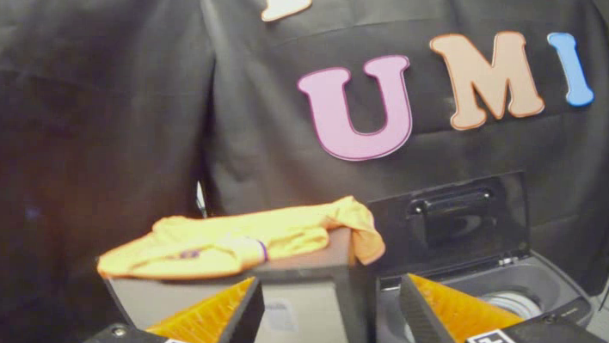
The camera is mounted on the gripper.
Point <448, 64> — depth in cm? Round it.
Answer:
62 cm.
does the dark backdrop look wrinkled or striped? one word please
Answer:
wrinkled
What distance is the washing machine at pixel <507, 298> from the camera at in cm? Round it.
Answer:
42 cm.
Report the depth value at the lid at pixel <455, 222>. Use cm. Round it.
Answer:
50 cm.
Find out if the yellow-orange garment at pixel <241, 244> is farther than 57 cm from the camera
(Y/N)
Answer:
N.
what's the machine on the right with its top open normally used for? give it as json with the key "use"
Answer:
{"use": "washing clothes"}
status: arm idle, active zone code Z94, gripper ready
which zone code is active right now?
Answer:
zone code Z94
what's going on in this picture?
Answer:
a gripper with orange fingers faces a yellow-orange garment draped over a box, next to an open-lidded washing machine, with colorful letters on a black cloth behind.
